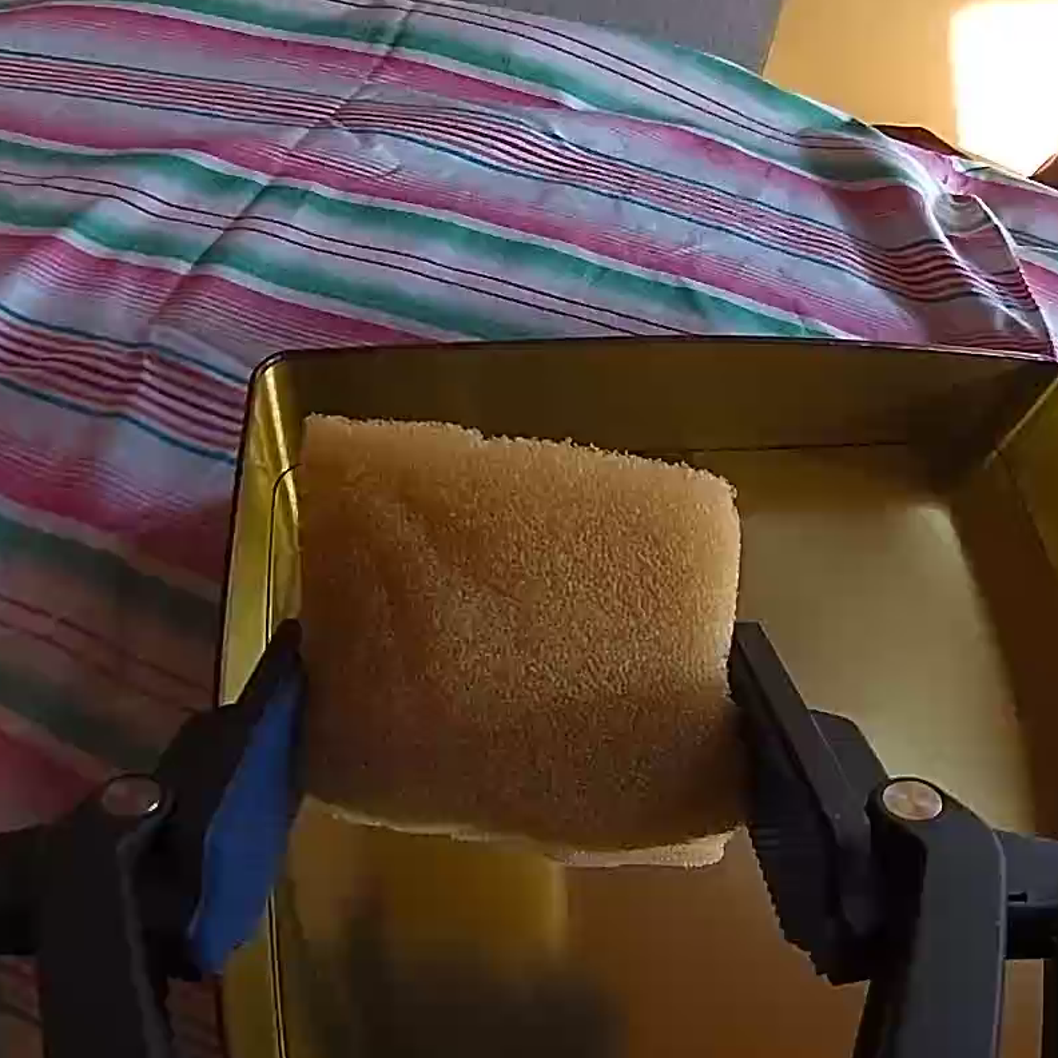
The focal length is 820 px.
Tell me if the yellow sponge at pixel (518, 616) would slide into a 4 centimetres opening without touching the sides. Reply YES or NO.
NO
What is the distance between the camera and the yellow sponge at pixel (518, 616), in centimetres? Tell me briefly.
Estimated at 10.5 centimetres.
